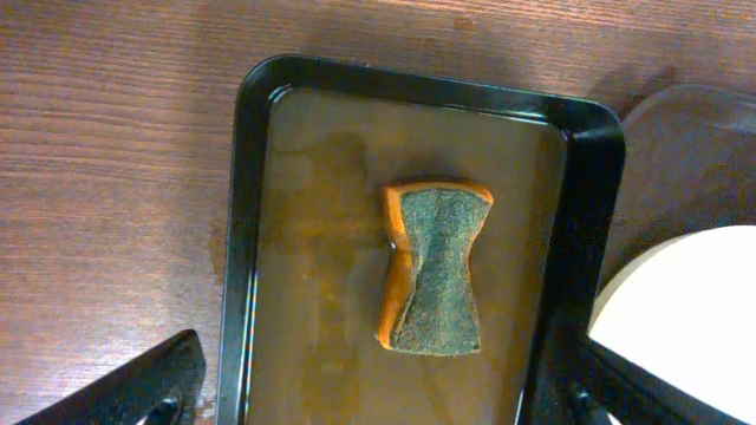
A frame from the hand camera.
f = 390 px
[INFO] lateral gap to the black pan located at (251, 236) (cm; positive means left): 7.1
[INFO] viewer distance to the black pan located at (251, 236) (cm): 21.2
